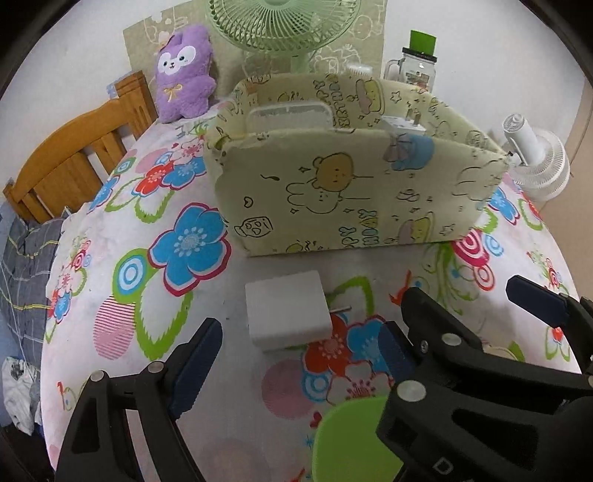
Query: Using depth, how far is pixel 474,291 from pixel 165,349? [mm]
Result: 247
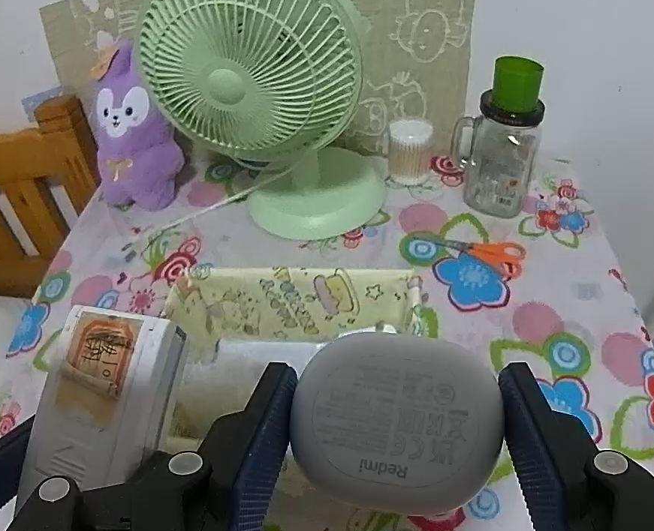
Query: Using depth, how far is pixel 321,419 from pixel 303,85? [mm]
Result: 306
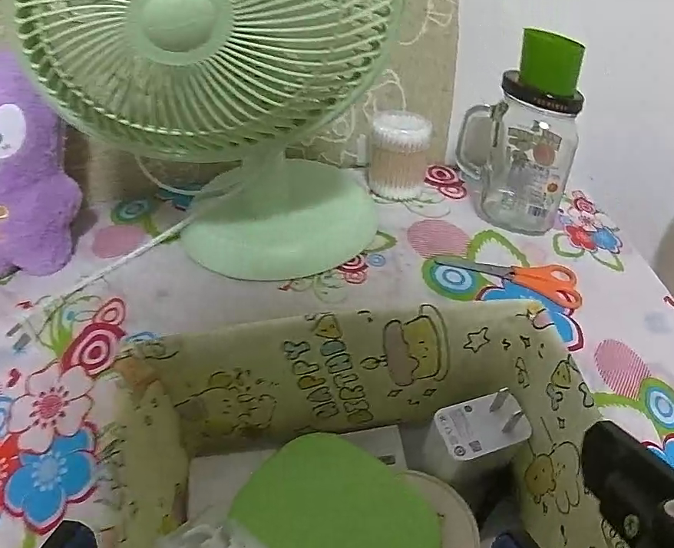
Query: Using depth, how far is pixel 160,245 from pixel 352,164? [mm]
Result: 221
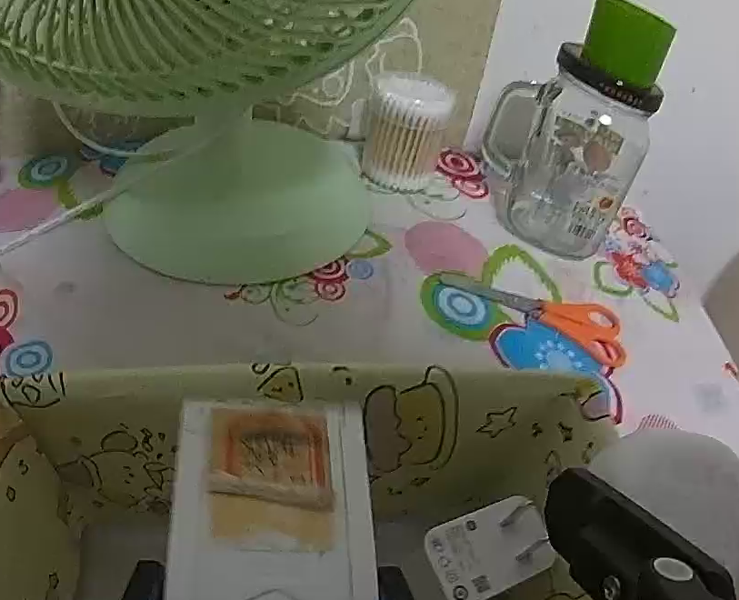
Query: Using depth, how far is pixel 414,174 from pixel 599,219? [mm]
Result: 136
